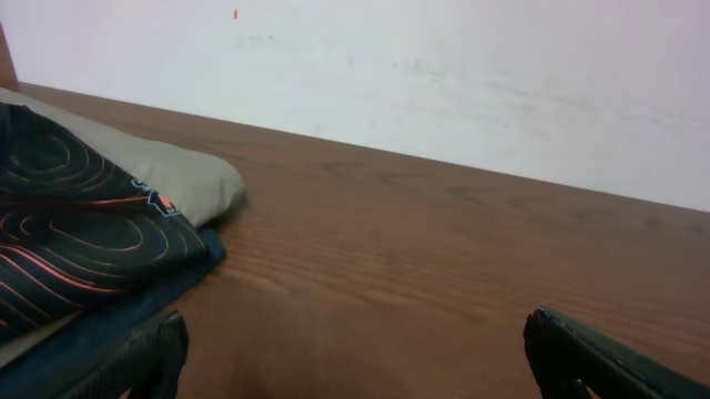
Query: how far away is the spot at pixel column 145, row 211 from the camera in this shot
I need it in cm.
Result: about 26.1 centimeters
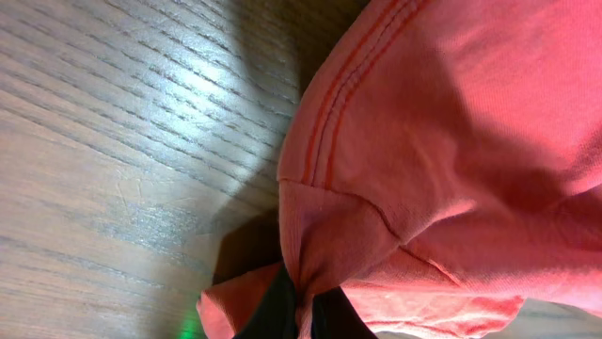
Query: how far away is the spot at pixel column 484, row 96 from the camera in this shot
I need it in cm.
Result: about 11.3 centimeters
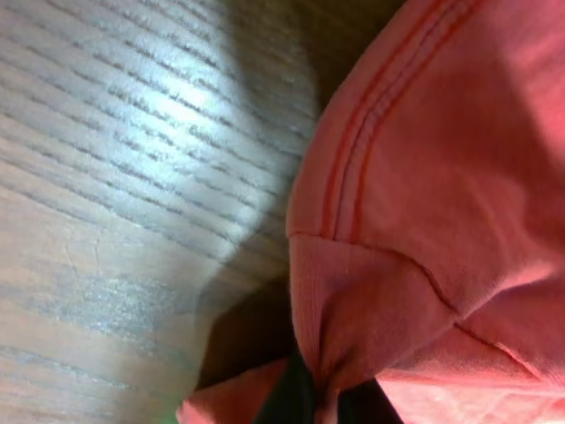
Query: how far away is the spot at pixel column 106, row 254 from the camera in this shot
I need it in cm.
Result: about 13.6 centimeters
